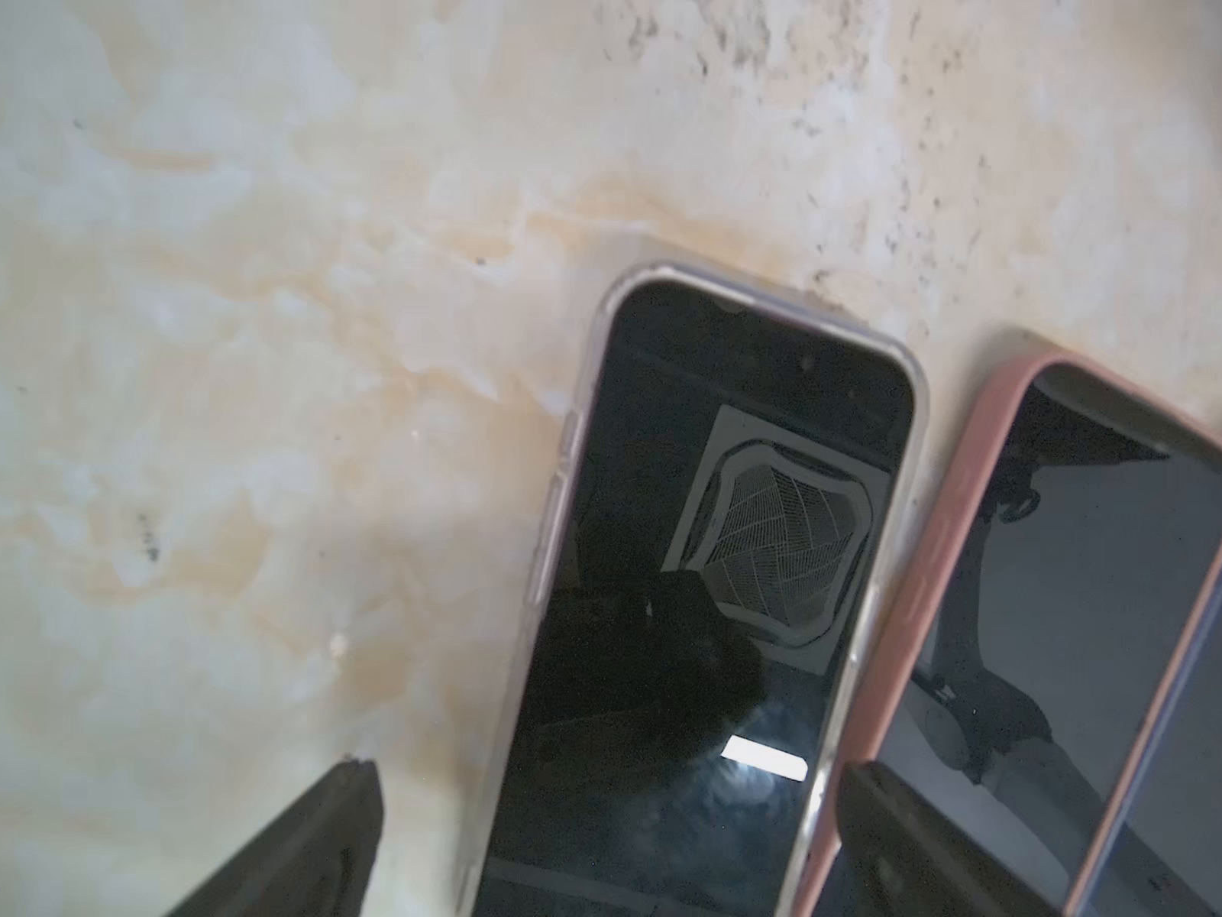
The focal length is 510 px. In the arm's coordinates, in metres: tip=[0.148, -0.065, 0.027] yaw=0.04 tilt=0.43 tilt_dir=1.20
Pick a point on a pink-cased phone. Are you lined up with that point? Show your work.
Pink-cased phone: at (975, 456)
Where the gripper would land: (579, 731)
Gap right in the image ≈ 0.091 m
Gap up in the image ≈ 0.053 m
Image right, in the arm's axes = (cos(yaw), sin(yaw)) = (cos(0.04), sin(0.04)) = (0.999, 0.040)
Image up, in the arm's axes = (-sin(yaw), cos(yaw)) = (-0.040, 0.999)
Move = gap right × image right + gap up × image up = 0.091 × (0.999, 0.040) + 0.053 × (-0.040, 0.999) = (0.089, 0.057) m
Goal = tip + move = (0.148, -0.065) + (0.089, 0.057) = (0.237, -0.008) m
Distance to move = √(0.089² + 0.057²) = 0.106 m
Lined up (within 0.02 m)? 0.106 ≥ 0.02, so no
